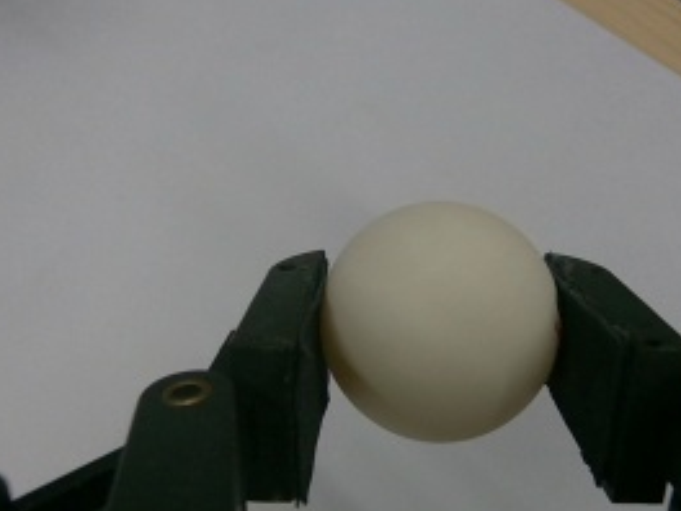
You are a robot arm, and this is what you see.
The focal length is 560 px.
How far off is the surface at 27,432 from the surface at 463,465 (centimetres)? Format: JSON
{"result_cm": 13.3}
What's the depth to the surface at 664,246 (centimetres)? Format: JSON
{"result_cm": 21.8}
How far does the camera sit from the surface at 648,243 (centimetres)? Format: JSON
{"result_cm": 21.8}
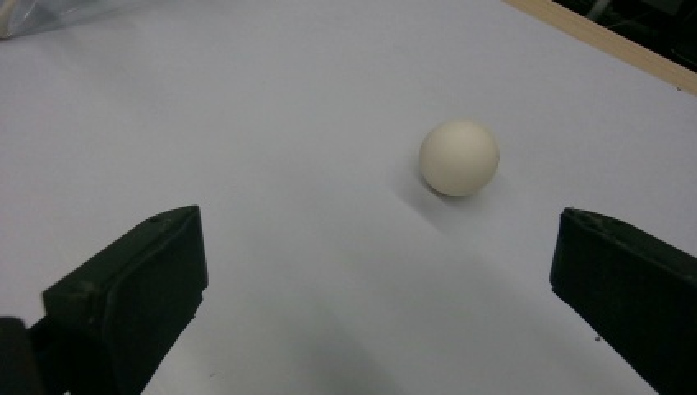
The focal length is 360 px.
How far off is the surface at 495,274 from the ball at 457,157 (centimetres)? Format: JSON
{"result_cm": 6.0}
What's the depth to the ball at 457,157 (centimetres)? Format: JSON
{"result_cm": 17.2}
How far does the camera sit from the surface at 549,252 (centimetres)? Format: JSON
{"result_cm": 18.3}
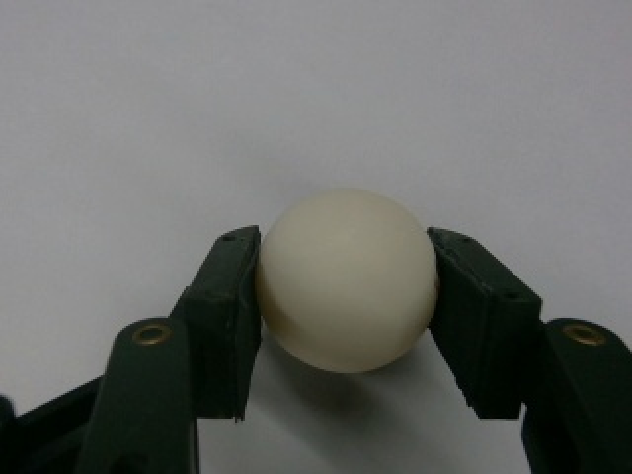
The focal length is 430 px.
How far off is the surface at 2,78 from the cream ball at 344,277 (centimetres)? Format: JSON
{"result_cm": 14.2}
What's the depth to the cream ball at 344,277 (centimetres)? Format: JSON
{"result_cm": 7.1}
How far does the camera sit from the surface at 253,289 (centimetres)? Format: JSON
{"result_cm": 8.5}
